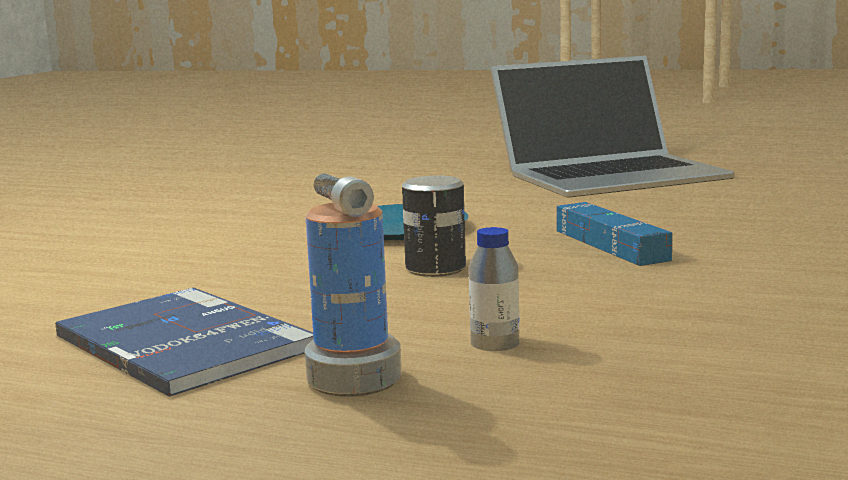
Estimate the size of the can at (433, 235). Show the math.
Real span ≈ 11.9 cm
Opposite edges: (432, 176), (435, 276)
Apparent span = √((435 − 432)² + (276 − 176)²) = 100 px
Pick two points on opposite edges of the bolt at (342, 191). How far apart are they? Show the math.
Real span ≈ 2.8 cm
Opposite edges: (336, 208), (349, 177)
Apparent span = √((349 − 336)² + (208 − 177)²) = 34 px
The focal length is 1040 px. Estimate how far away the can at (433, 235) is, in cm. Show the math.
Depth = focal length × real span ÷ apparent span = 1040 × 11.9 ÷ 100 = 123.8 cm
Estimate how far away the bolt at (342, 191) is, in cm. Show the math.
Depth = focal length × real span ÷ apparent span = 1040 × 2.8 ÷ 34 = 85.6 cm
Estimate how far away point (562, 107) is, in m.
1.89
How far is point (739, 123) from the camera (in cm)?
234.0
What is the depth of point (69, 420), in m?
0.87
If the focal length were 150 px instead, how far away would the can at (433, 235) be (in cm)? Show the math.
Depth = focal length × real span ÷ apparent span = 150 × 11.9 ÷ 100 = 17.9 cm
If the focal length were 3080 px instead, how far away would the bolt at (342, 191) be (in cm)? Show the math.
Depth = focal length × real span ÷ apparent span = 3080 × 2.8 ÷ 34 = 253.6 cm
